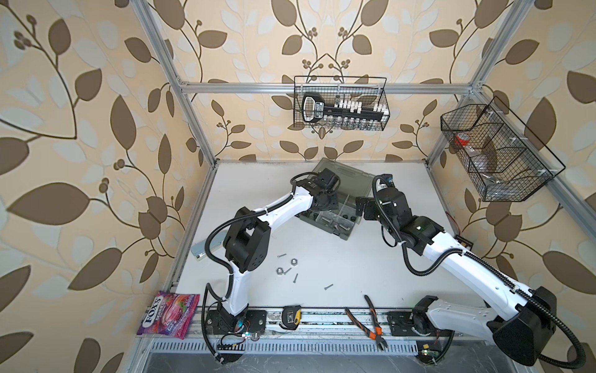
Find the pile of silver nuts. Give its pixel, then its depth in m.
(294, 261), 0.886 m
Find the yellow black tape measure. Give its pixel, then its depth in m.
(293, 313), 0.744 m
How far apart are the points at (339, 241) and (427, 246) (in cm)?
46.6
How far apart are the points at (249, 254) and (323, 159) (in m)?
0.81
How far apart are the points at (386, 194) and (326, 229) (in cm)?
42.3
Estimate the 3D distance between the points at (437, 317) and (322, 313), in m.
0.35
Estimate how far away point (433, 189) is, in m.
1.12
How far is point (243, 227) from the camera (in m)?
0.56
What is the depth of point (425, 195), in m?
1.09
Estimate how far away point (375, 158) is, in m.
1.25
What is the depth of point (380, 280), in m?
0.85
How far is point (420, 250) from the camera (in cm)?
52.6
